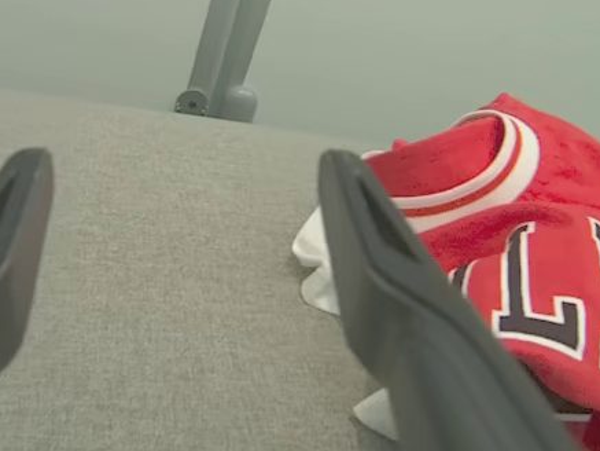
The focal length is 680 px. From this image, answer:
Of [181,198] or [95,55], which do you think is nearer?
[181,198]

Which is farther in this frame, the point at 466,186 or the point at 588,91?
the point at 588,91

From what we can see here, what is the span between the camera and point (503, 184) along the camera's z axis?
274mm

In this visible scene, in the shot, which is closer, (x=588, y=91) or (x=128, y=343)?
(x=128, y=343)

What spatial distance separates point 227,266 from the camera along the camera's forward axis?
1.037 feet

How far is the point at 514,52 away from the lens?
838mm

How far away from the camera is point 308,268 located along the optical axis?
335 millimetres

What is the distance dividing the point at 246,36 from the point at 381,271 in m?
0.682

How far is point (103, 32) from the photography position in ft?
2.188

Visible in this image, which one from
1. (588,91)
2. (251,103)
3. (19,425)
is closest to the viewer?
(19,425)

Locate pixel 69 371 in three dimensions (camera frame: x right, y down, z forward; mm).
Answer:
(-83, 54, 242)

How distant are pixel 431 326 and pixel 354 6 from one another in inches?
28.13

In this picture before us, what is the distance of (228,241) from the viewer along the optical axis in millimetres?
332

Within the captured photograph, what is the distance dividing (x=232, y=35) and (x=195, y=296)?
493mm

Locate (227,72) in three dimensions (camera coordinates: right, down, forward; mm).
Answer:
(-80, -174, 751)

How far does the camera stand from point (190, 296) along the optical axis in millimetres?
293

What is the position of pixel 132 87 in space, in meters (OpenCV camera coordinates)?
(-0.182, -0.152, 0.717)

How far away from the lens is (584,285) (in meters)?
0.233

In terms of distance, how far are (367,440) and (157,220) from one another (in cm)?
13.5

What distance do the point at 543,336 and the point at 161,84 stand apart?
58.5 centimetres

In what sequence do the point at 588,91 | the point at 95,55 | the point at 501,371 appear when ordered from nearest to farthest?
the point at 501,371 < the point at 95,55 < the point at 588,91

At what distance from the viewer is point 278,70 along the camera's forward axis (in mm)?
774

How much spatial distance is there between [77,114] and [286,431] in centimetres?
23.0
